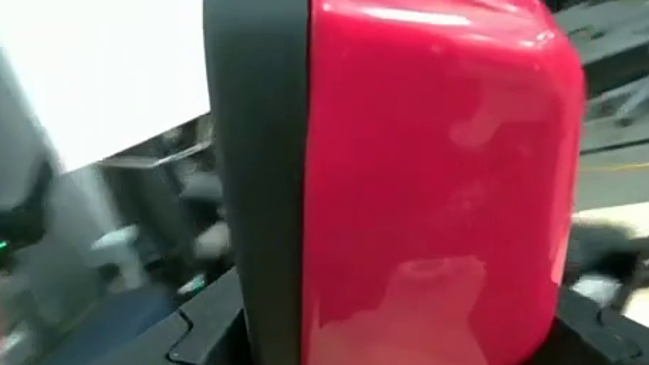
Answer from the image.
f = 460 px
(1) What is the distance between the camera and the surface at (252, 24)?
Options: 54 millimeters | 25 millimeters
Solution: 54 millimeters
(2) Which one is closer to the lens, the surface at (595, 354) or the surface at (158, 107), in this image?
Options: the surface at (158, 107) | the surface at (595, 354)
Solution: the surface at (595, 354)
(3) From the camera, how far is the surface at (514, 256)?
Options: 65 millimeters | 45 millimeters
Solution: 65 millimeters
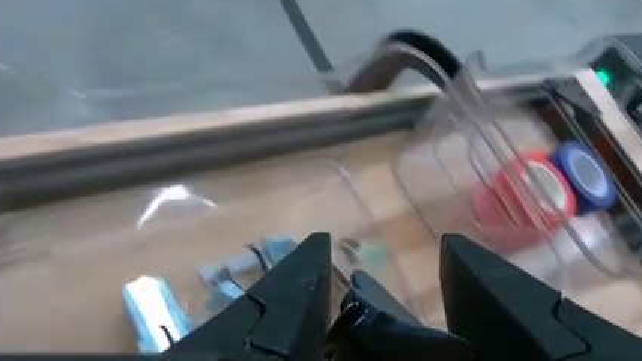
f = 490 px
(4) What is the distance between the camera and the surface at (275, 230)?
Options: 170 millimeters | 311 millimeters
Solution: 311 millimeters
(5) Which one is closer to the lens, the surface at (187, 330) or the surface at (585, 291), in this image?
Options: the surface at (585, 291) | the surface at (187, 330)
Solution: the surface at (187, 330)
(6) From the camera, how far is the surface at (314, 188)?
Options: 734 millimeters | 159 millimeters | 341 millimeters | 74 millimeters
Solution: 341 millimeters
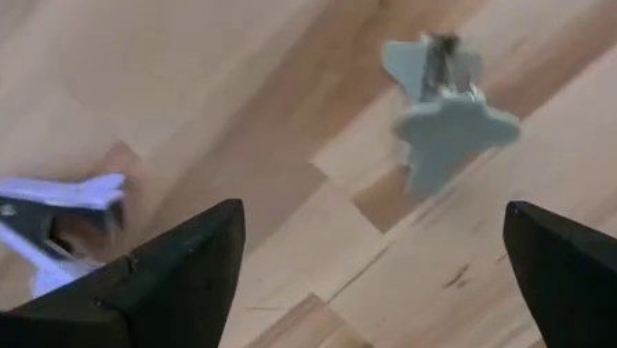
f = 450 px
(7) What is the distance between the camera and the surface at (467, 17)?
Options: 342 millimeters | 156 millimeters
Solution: 156 millimeters
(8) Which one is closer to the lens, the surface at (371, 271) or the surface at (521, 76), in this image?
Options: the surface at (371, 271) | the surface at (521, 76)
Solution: the surface at (521, 76)
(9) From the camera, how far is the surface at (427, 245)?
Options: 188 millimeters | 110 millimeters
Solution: 188 millimeters
